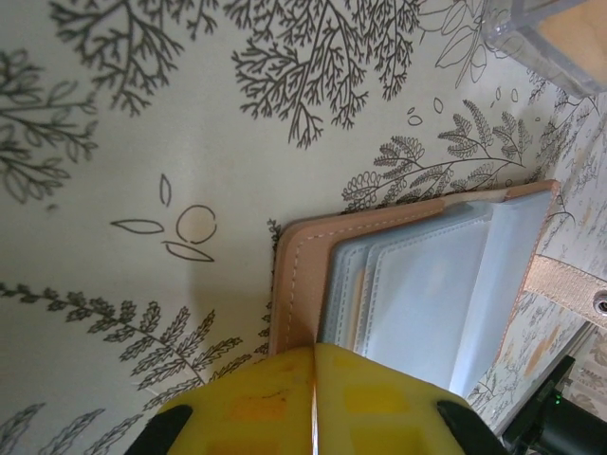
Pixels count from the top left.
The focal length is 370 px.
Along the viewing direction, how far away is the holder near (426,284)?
107 mm.
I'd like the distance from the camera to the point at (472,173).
125 mm.
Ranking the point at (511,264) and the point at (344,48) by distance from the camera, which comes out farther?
The point at (511,264).
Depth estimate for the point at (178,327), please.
68 mm.
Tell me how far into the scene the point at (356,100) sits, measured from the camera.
78 mm.
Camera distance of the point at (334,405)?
63 mm.
